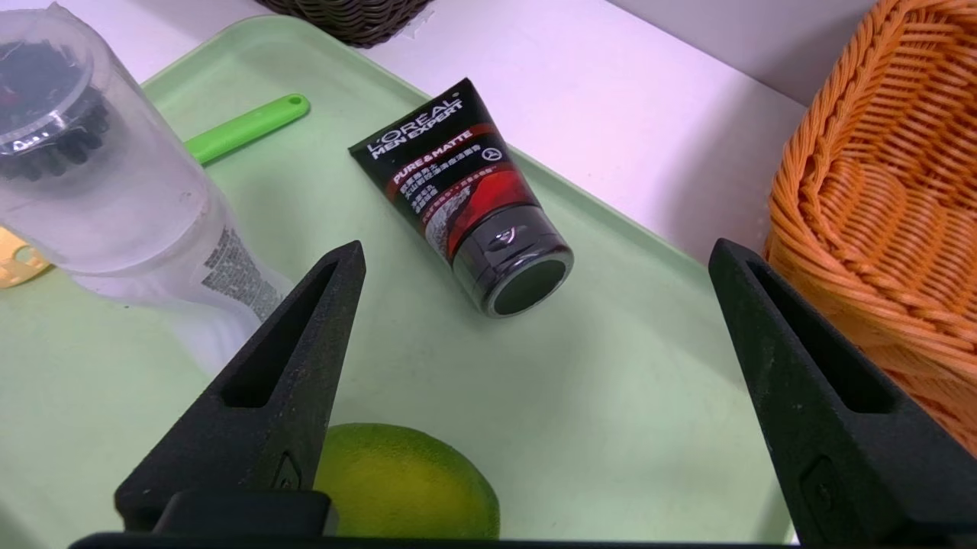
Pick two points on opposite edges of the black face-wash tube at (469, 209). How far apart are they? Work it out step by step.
True size ≈ 5.2 cm
Endpoints: (425, 236), (523, 177)
Size in pixels = sqrt((523 - 425)^2 + (236 - 177)^2) = 114 px
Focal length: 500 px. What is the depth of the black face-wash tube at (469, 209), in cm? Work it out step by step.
Distance = focal length * true size / size in pixels = 500 * 5.2 / 114 = 22.8 cm
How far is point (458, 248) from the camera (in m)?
0.21
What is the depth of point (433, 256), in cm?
24.9
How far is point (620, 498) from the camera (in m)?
0.21
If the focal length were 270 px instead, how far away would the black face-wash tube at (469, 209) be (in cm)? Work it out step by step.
Distance = focal length * true size / size in pixels = 270 * 5.2 / 114 = 12.3 cm
